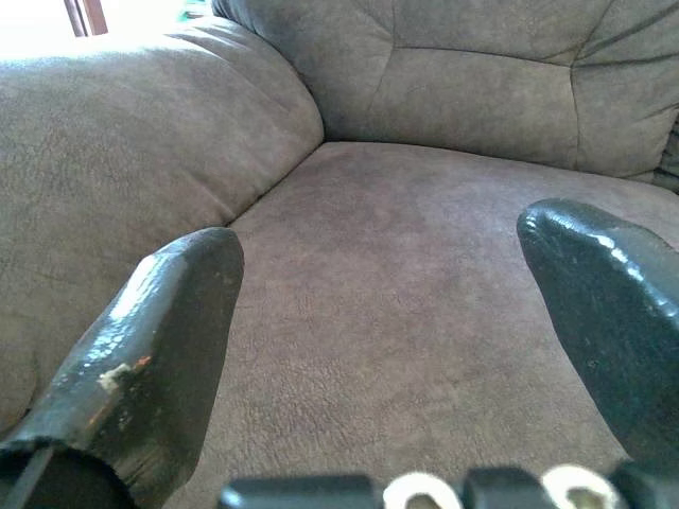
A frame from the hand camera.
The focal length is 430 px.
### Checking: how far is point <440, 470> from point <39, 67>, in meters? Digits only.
0.393

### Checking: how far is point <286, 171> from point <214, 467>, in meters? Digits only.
0.332

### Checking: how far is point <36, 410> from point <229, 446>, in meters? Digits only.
0.205

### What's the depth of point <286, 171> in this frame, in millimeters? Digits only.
490

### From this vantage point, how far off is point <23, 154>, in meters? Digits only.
0.262

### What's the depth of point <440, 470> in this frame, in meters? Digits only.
0.219

